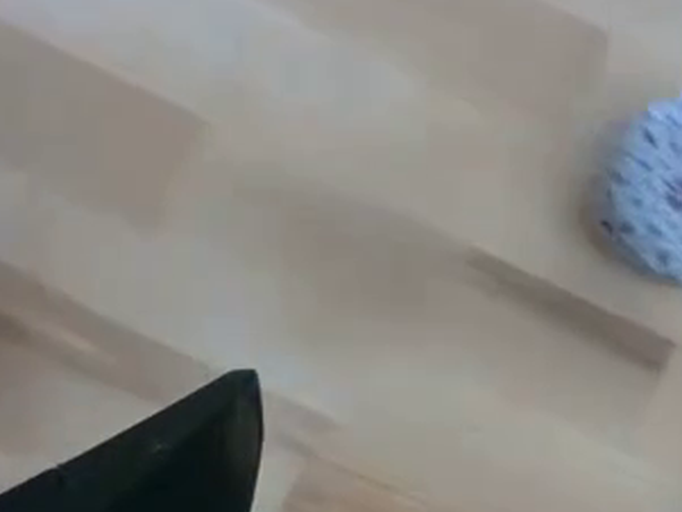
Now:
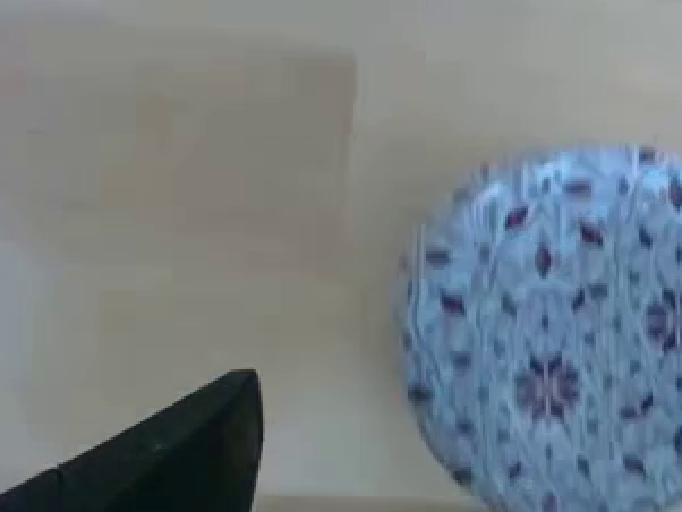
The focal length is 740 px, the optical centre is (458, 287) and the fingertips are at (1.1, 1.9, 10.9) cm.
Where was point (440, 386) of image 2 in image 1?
[631, 177]
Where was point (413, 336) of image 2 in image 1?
[624, 147]
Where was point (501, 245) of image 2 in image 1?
[678, 118]
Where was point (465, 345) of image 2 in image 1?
[650, 160]
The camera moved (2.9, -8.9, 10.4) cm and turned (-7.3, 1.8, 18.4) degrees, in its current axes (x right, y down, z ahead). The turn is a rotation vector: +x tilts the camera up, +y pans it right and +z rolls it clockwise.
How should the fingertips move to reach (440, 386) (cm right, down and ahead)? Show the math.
In image 1: (631, 177)
Lens distortion: small
With the camera's turn undone = (631, 177) rotated by (7.3, -1.8, -18.4) degrees = (552, 34)
Disparity in y = 34 - 386 = -352 px
Pixels from centre = 34 - 287 = -253 px
Depth = (focal length * move down - pixels from centre * move ahead) / disparity = (740 * (-8.9) - (-253) * 10.4) / (-352) = (-6586 - (-2631.2)) / (-352) = -3954.8 / (-352) = 11.2 cm
Right of the camera = (x - centre x) * depth / focal length = (440 - 458) * 11.2 / 740 = -0.3 cm
Down from the camera = (y - centre y) * depth / focal length = (386 - 287) * 11.2 / 740 = 1.5 cm
Offset = (right, down, depth) - fingertips = (-0.3, 1.5, 11.2) - (1.1, 1.9, 10.9) = (-1.4, -0.4, 0.3) cm
Would closing now pinch that exact spot? yes
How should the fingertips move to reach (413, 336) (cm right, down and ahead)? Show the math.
In image 1: (624, 147)
Lens distortion: small
With the camera's turn undone = (624, 147) rotated by (7.3, -1.8, -18.4) degrees = (536, 5)
Disparity in y = 5 - 336 = -331 px
Pixels from centre = 5 - 287 = -282 px
Depth = (focal length * move down - pixels from centre * move ahead) / disparity = (740 * (-8.9) - (-282) * 10.4) / (-331) = (-6586 - (-2932.8)) / (-331) = -3653.2 / (-331) = 11.0 cm
Right of the camera = (x - centre x) * depth / focal length = (413 - 458) * 11.0 / 740 = -0.7 cm
Down from the camera = (y - centre y) * depth / focal length = (336 - 287) * 11.0 / 740 = 0.7 cm
Offset = (right, down, depth) - fingertips = (-0.7, 0.7, 11.0) - (1.1, 1.9, 10.9) = (-1.8, -1.2, 0.1) cm
Would closing now pinch that exact spot? maybe
